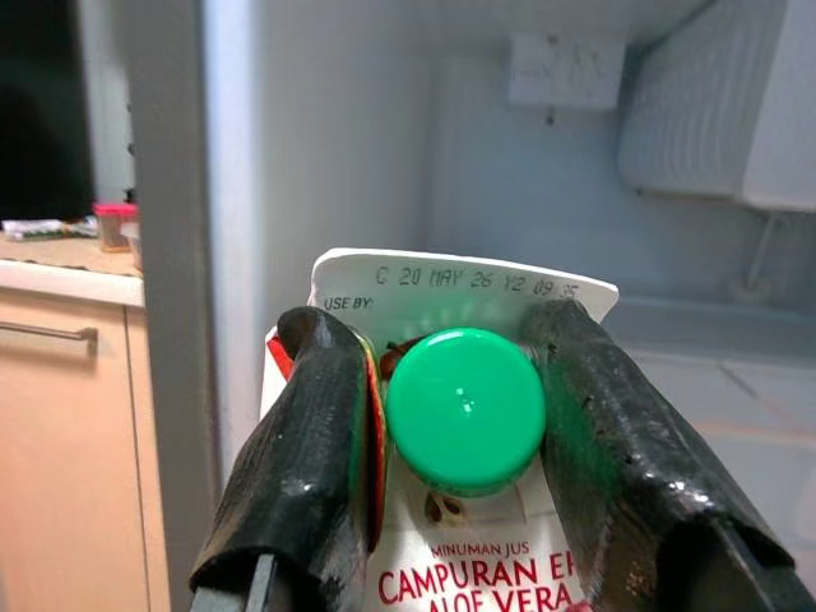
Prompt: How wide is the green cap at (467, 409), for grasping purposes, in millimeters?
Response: about 26 mm

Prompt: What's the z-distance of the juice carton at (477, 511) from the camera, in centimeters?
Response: about 9.1 cm

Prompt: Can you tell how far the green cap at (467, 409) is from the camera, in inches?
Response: about 3.3 in

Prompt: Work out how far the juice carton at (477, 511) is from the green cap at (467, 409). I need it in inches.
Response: about 0.9 in

